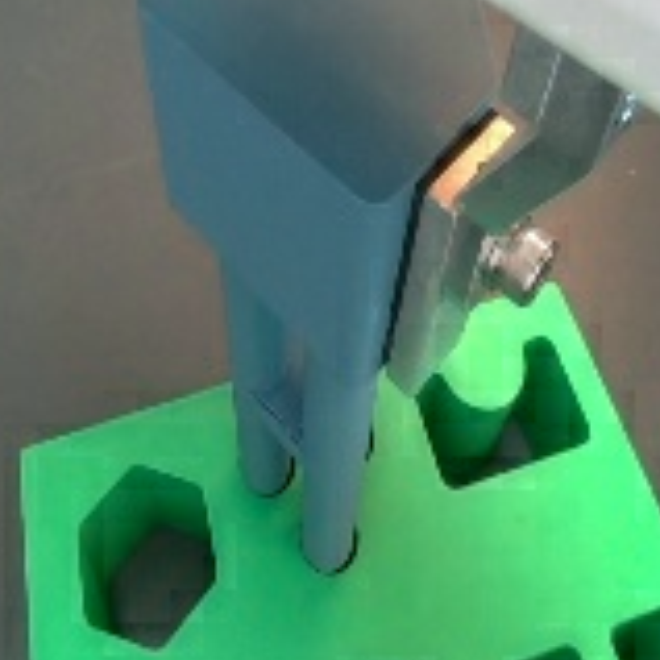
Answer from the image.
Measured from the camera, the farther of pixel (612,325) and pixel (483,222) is pixel (612,325).
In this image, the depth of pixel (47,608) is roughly 21.8cm.
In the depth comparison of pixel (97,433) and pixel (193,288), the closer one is pixel (97,433).
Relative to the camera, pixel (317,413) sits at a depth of 17.1cm.
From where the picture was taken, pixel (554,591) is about 23.5cm away.
